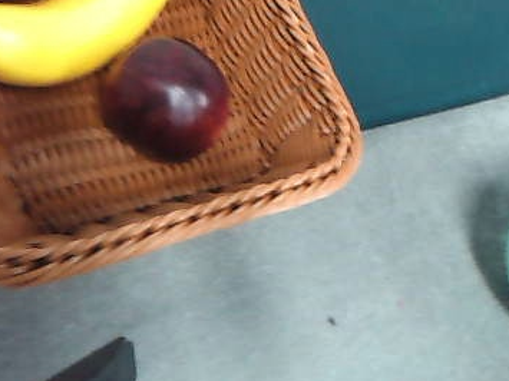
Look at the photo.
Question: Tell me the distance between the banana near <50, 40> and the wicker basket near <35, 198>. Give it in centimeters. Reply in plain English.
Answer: About 7.8 cm apart.

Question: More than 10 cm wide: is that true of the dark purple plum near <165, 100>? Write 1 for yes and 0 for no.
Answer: 0

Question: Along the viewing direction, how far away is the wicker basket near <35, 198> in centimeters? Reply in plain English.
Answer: Around 32.6 cm.

